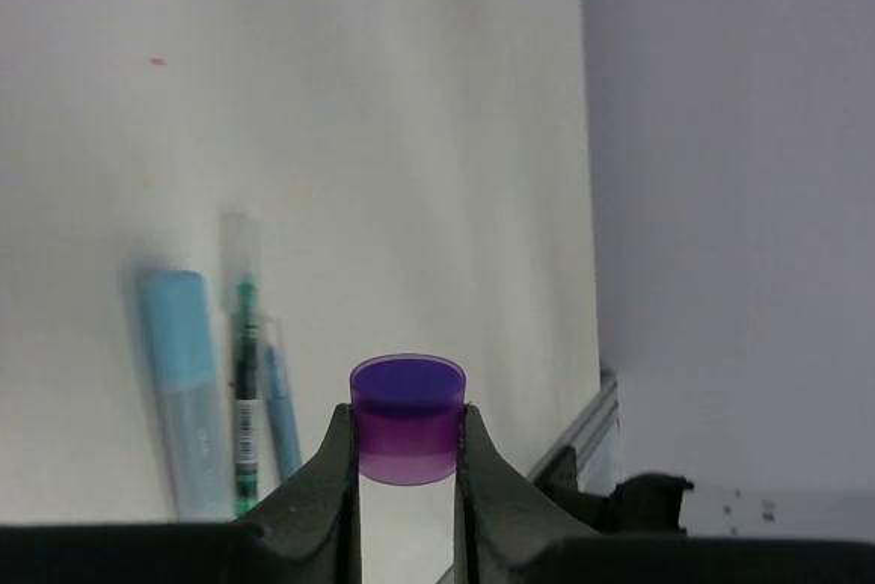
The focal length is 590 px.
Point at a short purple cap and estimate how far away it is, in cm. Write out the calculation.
Position in the image: (406, 418)
Endpoints: (408, 355), (408, 485)
Span in the image = 485 − 355 = 130 px
Physical span ≈ 3.1 cm
Distance = focal length × physical span ÷ span in the image = 590 × 3.1 ÷ 130 = 14.1 cm
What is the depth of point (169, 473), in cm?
24.6
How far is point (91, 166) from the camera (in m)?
0.21
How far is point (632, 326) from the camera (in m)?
0.79
